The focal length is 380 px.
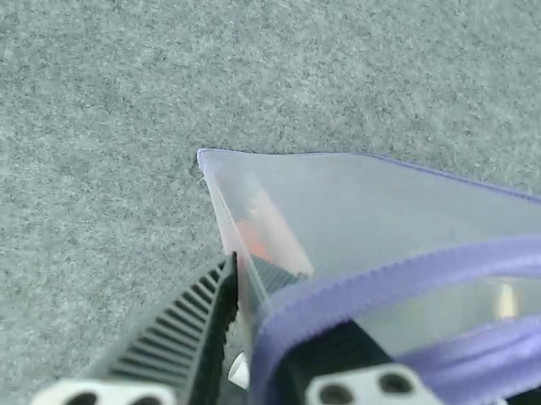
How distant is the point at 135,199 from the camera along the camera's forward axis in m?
0.270

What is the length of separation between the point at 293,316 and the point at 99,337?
20.7 centimetres

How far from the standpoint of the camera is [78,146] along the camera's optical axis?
0.875 ft

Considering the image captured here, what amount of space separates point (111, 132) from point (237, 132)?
0.091 meters

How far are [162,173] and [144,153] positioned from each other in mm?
19

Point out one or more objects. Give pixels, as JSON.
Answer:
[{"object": "pouch", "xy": [363, 211]}]

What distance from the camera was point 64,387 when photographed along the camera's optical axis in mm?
72

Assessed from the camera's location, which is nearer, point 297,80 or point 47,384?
point 47,384

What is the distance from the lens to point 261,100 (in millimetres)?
299

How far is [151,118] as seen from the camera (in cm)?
27.9

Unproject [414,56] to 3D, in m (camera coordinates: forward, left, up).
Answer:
(0.334, -0.127, 0.127)

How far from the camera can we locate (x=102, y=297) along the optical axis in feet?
0.844

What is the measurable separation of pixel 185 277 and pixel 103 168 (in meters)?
0.096

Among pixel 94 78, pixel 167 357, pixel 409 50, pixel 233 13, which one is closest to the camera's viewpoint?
pixel 167 357

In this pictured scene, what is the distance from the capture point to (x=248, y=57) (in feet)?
0.988

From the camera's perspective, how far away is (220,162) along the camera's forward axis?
0.924 ft

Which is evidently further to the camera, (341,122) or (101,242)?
(341,122)

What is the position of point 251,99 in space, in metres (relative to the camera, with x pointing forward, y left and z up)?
(0.297, 0.014, 0.081)
